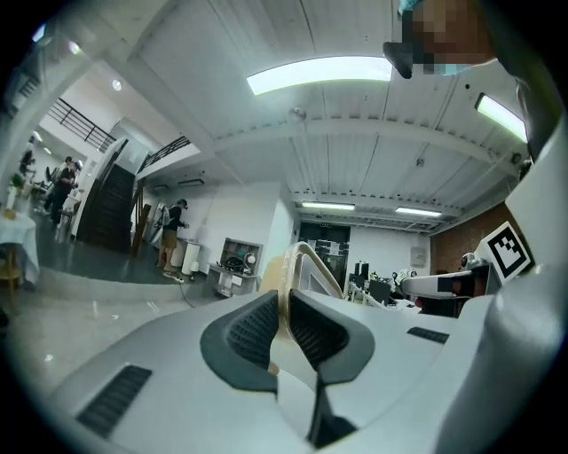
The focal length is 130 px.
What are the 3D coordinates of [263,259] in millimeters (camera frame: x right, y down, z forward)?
(-413, 689, 2708)

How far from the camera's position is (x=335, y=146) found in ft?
6.677

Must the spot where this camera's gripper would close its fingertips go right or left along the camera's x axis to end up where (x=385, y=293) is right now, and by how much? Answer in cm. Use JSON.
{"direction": "right", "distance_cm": 123.1}

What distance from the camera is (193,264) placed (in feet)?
8.562

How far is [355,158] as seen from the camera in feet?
7.079

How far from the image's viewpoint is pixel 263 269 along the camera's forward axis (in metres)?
2.703

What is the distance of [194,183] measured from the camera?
357.6 cm

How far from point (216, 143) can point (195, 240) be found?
8.692 feet

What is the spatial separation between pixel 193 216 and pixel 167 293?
2669 millimetres

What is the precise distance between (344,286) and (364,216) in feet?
8.717

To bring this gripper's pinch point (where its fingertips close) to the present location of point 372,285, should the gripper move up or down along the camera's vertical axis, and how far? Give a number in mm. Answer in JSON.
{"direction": "down", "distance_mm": 887}

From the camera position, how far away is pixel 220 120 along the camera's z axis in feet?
5.862

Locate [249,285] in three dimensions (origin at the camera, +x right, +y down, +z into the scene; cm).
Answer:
(-64.4, 114.4, 243.7)

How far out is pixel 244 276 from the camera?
90.39 inches

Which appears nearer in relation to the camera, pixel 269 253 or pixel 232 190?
pixel 269 253

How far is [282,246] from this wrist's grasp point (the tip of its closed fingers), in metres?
3.655

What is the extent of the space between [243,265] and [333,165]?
8.887 feet

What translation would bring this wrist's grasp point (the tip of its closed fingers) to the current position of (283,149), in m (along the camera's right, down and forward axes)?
(-0.002, -1.506, 2.235)

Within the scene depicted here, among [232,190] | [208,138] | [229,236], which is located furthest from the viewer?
[232,190]

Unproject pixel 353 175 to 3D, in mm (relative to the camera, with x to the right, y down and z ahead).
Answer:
(1523, -1104, 2619)

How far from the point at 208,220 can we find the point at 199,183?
1191 mm

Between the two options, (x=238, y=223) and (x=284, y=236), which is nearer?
(x=238, y=223)

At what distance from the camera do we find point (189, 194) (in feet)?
13.821

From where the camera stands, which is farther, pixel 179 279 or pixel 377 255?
pixel 377 255

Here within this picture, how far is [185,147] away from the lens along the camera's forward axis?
8.884 feet

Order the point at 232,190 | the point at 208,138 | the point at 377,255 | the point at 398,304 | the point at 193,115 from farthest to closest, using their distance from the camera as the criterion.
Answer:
1. the point at 377,255
2. the point at 232,190
3. the point at 208,138
4. the point at 193,115
5. the point at 398,304

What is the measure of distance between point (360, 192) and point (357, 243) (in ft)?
8.169
